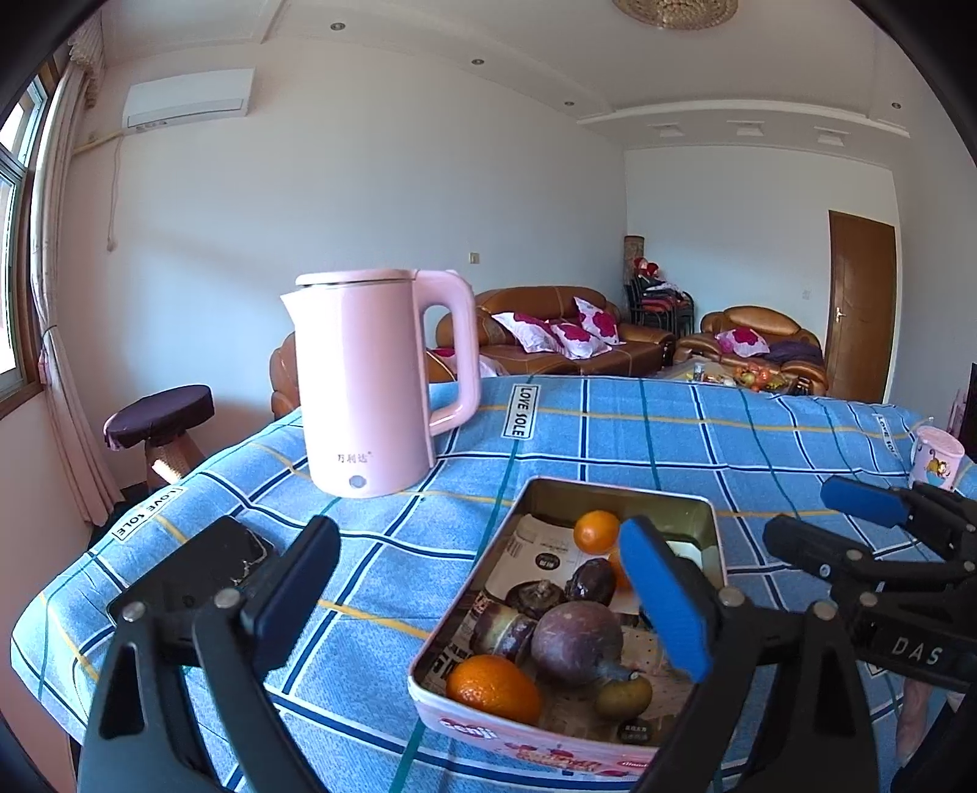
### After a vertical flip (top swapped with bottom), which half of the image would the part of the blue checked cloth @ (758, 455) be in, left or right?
right

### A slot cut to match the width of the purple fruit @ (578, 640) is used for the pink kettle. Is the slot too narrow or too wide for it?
too narrow

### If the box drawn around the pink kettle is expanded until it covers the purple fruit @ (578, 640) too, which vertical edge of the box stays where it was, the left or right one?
left

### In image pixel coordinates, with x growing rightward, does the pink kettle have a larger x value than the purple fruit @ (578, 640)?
no

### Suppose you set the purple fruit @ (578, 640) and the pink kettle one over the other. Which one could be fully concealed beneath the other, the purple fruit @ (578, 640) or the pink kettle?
the purple fruit

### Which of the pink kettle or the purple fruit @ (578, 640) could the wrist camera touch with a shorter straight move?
the purple fruit

